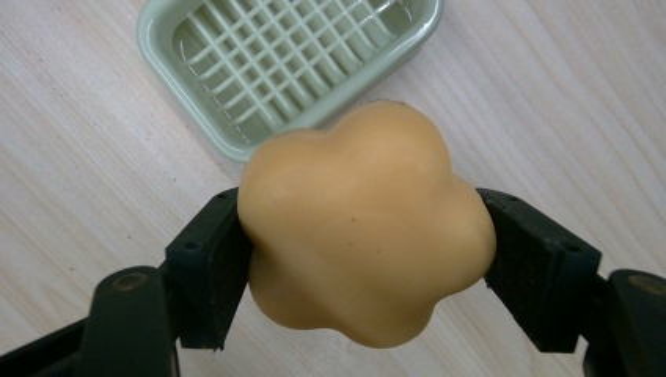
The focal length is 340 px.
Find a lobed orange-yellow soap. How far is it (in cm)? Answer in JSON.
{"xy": [366, 223], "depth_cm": 7.2}
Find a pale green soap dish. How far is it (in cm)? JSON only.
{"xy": [264, 63], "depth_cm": 16.6}
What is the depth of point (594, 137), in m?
0.186
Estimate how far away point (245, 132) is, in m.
0.165
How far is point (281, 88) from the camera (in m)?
0.169
